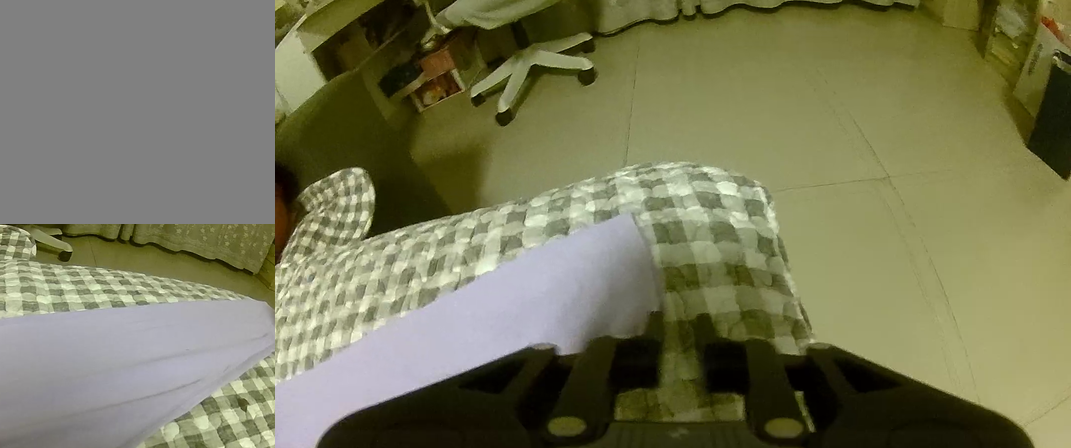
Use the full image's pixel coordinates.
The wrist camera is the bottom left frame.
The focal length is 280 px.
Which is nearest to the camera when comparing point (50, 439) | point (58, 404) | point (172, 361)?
point (50, 439)

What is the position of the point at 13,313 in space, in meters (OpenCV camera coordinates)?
(-0.118, -0.026, 0.254)

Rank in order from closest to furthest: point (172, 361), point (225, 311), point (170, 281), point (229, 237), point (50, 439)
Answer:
point (50, 439), point (172, 361), point (225, 311), point (170, 281), point (229, 237)

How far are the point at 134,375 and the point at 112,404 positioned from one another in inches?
1.46

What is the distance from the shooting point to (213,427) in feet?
0.719

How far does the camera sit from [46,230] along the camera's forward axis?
1.509 m

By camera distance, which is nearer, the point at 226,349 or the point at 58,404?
the point at 58,404

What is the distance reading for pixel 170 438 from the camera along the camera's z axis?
19.8 cm

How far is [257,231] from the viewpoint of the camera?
198.7cm

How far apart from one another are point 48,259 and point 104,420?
52.47 inches

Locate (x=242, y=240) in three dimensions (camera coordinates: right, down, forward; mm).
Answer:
(827, -782, 2013)

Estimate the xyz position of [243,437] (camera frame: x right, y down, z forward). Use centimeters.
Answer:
(9.4, 8.2, 22.0)

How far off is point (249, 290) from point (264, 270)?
0.467 m

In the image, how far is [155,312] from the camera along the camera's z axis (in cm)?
32.9

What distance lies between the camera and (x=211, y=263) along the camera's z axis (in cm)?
213.6

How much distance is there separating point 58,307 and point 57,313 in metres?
0.018

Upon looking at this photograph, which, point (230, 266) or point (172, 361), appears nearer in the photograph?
point (172, 361)

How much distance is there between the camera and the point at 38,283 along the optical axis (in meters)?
0.319

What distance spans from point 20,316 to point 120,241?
1777mm

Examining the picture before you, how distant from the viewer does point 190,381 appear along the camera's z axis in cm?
25.0

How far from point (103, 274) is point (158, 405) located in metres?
0.244

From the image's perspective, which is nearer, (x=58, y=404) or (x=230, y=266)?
(x=58, y=404)

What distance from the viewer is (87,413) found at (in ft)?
0.613
